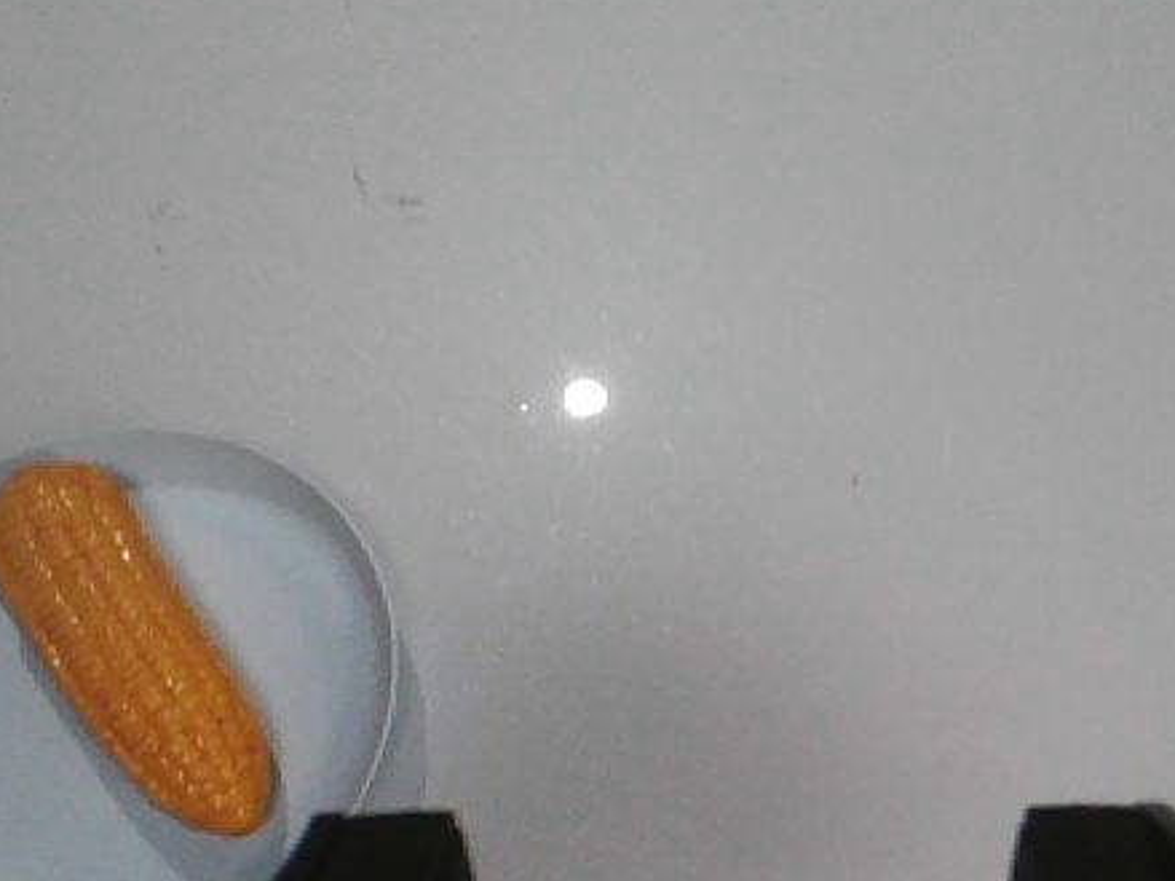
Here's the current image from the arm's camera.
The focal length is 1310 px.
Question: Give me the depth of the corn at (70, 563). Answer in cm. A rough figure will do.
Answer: 39 cm.

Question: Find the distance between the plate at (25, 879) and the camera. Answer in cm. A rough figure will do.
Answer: 39 cm.

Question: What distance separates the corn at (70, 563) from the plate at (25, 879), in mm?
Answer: 94 mm.

